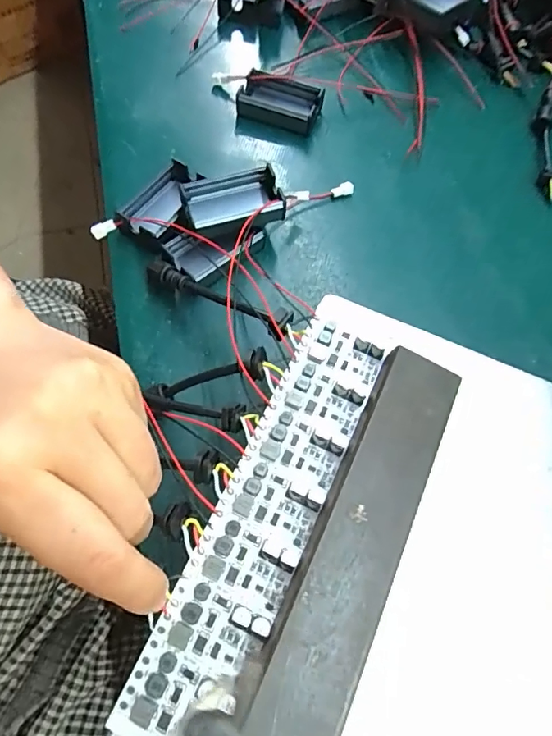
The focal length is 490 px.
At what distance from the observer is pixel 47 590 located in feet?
0.926

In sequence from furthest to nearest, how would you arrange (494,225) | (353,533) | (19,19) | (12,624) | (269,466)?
(19,19)
(494,225)
(12,624)
(269,466)
(353,533)

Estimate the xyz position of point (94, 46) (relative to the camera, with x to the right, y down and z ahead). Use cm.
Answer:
(-12.9, -22.9, 33.8)

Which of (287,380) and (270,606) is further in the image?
(287,380)

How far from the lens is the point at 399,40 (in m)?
0.355

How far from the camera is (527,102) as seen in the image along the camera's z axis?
0.343m

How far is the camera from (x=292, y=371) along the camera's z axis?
0.212 meters

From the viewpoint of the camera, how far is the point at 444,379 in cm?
20.3

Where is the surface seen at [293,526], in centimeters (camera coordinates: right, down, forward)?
(0.6, 6.0, 18.7)

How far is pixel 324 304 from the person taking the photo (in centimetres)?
22.8

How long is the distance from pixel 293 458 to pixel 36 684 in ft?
0.720

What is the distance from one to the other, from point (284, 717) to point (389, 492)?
0.079 metres

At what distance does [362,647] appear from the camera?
0.533 ft

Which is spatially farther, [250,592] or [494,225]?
[494,225]

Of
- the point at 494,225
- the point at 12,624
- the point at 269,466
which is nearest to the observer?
the point at 269,466

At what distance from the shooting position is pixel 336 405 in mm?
207

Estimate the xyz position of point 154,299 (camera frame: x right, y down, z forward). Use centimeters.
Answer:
(-6.7, -3.8, 26.6)

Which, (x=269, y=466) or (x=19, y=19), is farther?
(x=19, y=19)

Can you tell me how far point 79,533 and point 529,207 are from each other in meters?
0.313

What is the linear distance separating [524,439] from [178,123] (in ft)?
0.906

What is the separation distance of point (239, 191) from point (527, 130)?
20.9cm

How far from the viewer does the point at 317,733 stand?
0.499 ft

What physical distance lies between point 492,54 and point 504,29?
1.7 cm
